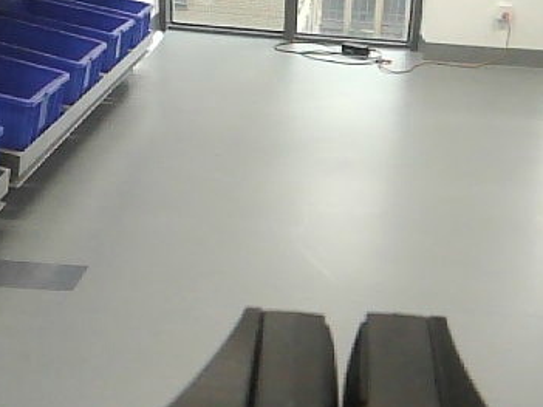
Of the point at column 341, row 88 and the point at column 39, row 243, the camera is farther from the point at column 341, row 88.
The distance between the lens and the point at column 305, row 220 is 2.35 metres.
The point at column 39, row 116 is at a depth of 2.21 metres.
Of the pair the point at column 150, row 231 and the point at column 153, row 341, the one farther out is the point at column 150, row 231.
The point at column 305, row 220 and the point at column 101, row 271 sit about 0.65 metres from each other.
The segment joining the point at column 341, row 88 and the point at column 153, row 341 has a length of 2.40 metres.
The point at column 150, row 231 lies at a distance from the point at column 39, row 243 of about 0.30 metres.
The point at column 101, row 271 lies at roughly 2.01 metres from the camera.
